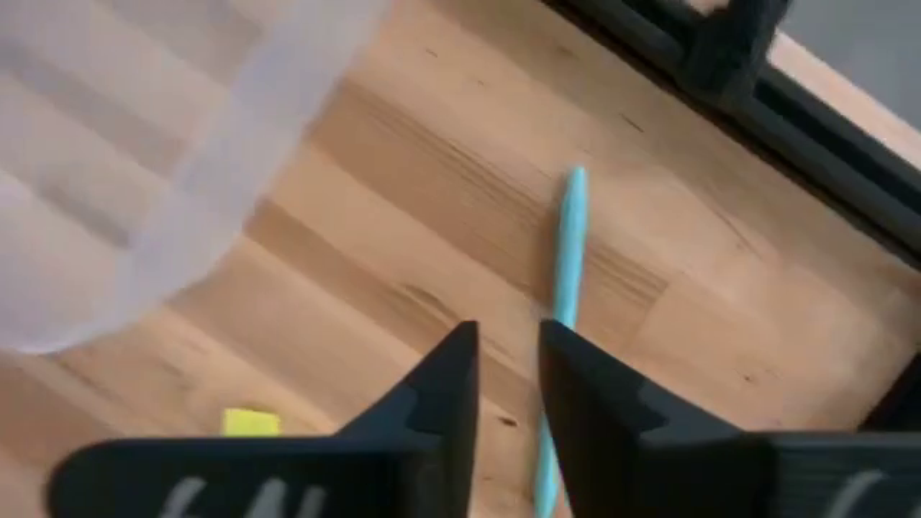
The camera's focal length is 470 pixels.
Project the fingertip-to-teal pen at x=573, y=210 vector onto the approach axis: how long is it? Round it.
About 8 cm.
Project the fingertip-to-yellow eraser at x=248, y=423 vector onto the approach axis: how long is it? Round it.
About 6 cm.
How far left or right of the fingertips is the teal pen at x=573, y=210? Round it.
3 cm right.
Should you shift left or right to be lined up with the yellow eraser at x=248, y=423?
Left.
